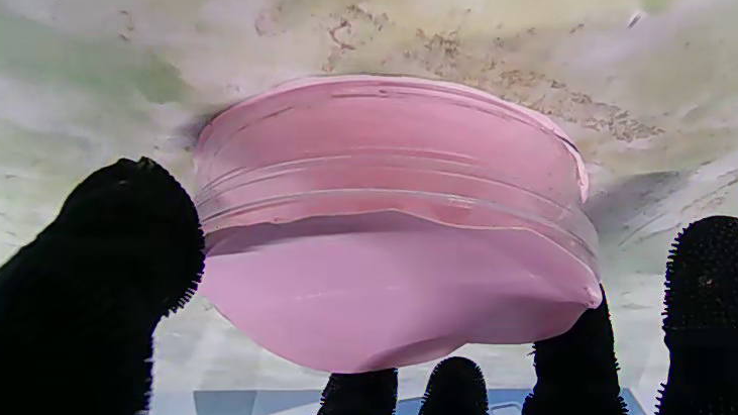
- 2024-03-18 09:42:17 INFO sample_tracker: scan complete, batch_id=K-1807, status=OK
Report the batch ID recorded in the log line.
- K-1807
- i need the depth for pixel x=56, y=186
[meters]
- 0.141 m
- Which one's further back, pixel x=710, y=146 or the pink culture dish at pixel x=394, y=212?
- pixel x=710, y=146
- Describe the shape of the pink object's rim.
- Round, with a curved edge
- Of pixel x=308, y=193 and pixel x=53, y=167, which lies nearer to the camera?
- pixel x=308, y=193
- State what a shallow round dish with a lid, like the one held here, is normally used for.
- It is normally used to hold a small amount of material, such as a sample or culture.
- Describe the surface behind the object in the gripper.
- A pale, mottled surface with brownish stains
